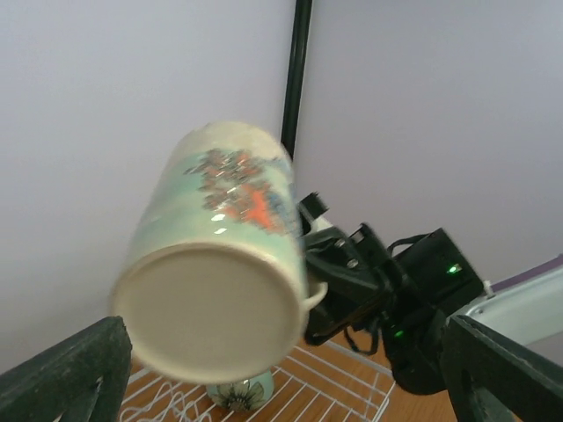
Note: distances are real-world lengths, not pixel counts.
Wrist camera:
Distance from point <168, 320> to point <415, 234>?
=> It's about 76.2 cm.
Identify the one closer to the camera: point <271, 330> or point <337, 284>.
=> That's point <271, 330>.
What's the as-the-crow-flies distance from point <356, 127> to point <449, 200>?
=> Roughly 26.9 cm.
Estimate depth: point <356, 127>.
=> The camera is 82.4 cm from point <356, 127>.
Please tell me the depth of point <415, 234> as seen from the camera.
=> 80.0 cm, roughly.
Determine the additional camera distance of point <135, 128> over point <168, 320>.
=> 44.6 cm.
